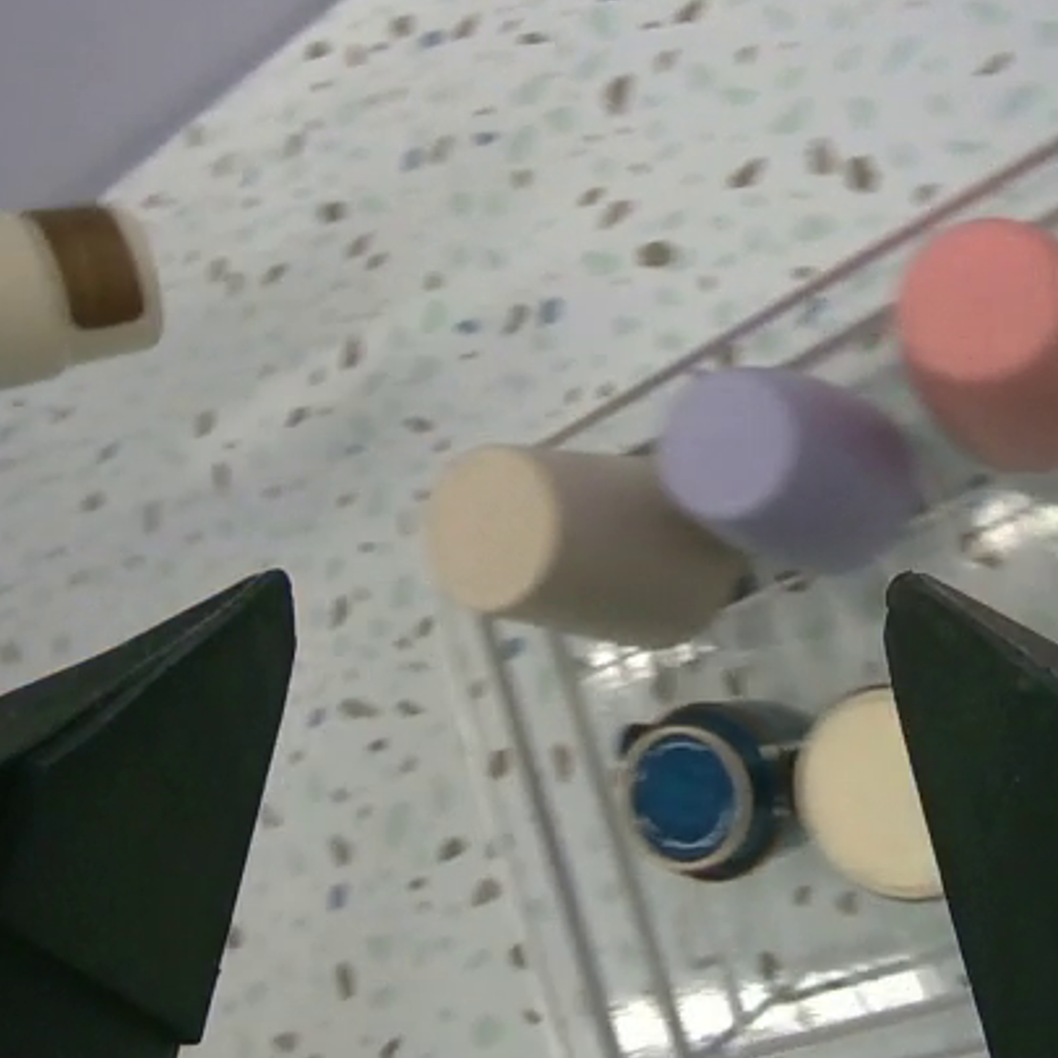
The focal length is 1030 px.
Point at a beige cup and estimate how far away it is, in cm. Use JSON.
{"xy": [556, 538], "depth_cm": 35.1}
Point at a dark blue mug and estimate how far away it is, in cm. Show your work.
Pixel: (712, 770)
Opposite edges: (714, 704), (714, 882)
Size in the image = 882 - 704 = 178 px
Physical size: about 6.2 cm
Distance = focal length * physical size / size in the image = 1030 * 6.2 / 178 = 35.9 cm
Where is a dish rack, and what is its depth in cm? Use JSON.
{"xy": [780, 973], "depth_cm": 46.2}
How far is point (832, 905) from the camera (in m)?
0.45
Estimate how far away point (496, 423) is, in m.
0.59
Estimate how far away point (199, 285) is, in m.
0.74
